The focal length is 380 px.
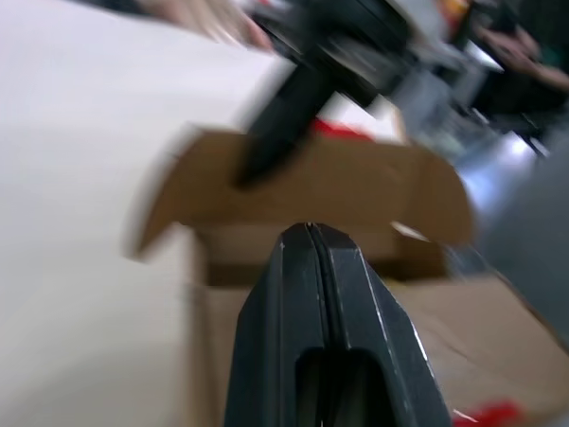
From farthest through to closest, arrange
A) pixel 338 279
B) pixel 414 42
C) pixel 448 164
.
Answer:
pixel 448 164, pixel 414 42, pixel 338 279

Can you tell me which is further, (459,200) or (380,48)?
(459,200)

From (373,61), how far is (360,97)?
1.9 cm

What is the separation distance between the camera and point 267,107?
18.2 centimetres

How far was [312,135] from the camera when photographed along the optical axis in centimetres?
18.2

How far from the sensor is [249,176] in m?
0.179

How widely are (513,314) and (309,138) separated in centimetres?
12.8

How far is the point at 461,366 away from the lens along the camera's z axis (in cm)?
14.2

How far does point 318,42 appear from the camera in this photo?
163 mm

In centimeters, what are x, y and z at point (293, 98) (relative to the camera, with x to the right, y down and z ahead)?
(0.5, -5.5, 17.7)

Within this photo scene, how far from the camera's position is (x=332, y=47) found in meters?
0.160

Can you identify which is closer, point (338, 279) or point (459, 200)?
point (338, 279)

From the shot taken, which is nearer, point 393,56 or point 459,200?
point 393,56

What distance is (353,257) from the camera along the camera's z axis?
0.238 feet

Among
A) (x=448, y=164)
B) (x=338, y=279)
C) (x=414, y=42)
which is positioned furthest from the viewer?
(x=448, y=164)

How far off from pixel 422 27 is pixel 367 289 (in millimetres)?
127

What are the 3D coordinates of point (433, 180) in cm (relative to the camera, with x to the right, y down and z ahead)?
(8.6, -1.9, 21.4)

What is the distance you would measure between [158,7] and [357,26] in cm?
87.7

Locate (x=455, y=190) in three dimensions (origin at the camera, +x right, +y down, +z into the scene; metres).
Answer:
(0.098, -0.013, 0.213)

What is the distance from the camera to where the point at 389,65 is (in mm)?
152

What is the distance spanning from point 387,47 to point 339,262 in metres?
0.114

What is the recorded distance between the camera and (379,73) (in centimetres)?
15.5
